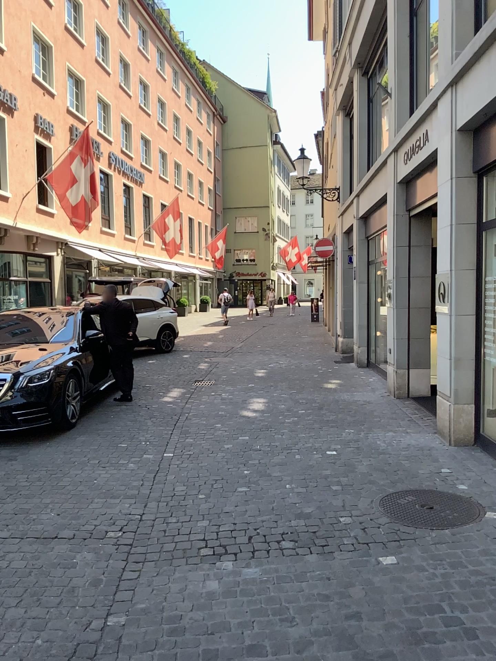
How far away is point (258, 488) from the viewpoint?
4414mm

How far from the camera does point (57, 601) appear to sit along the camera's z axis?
2.87 metres

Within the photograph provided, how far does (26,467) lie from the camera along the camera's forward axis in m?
4.91

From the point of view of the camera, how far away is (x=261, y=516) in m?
3.88

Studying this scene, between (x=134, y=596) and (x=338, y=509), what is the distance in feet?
5.41

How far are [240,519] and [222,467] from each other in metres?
1.10

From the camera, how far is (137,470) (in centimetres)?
487

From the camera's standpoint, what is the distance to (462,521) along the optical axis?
3.68 m

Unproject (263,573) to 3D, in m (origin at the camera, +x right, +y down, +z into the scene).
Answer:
(0.08, 1.38, 3.10)

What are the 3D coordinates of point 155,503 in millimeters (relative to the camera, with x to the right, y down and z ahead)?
(-707, 1316, 4145)

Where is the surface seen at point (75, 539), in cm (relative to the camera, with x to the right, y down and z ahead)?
(-113, 137, 357)

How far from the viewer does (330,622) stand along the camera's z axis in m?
2.63

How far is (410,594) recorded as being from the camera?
112 inches

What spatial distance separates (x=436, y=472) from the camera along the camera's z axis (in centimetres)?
464
